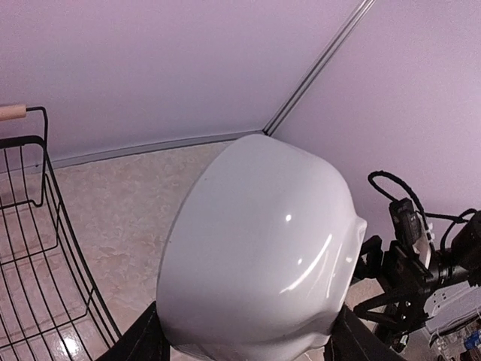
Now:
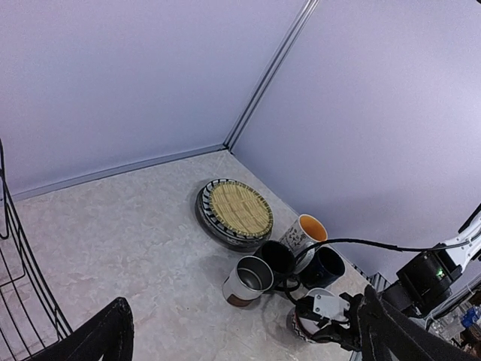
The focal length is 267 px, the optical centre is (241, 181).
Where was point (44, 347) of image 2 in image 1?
[71, 321]
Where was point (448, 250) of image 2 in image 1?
moved
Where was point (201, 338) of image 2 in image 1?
hidden
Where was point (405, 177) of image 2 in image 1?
[437, 192]
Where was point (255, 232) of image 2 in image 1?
hidden
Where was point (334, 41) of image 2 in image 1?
[387, 44]
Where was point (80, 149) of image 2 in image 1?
[122, 122]
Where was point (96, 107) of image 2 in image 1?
[144, 83]
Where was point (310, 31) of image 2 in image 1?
[364, 30]
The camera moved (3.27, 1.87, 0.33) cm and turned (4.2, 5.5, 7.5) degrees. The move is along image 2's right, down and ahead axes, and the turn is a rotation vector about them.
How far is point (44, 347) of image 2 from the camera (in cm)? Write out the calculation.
Same point in image 1: (71, 321)
Lens distortion: too large to triangulate
Estimated depth ≈ 25.2 cm
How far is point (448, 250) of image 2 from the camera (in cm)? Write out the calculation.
Same point in image 1: it moved, so can't triangulate
Estimated depth ≈ 31.1 cm
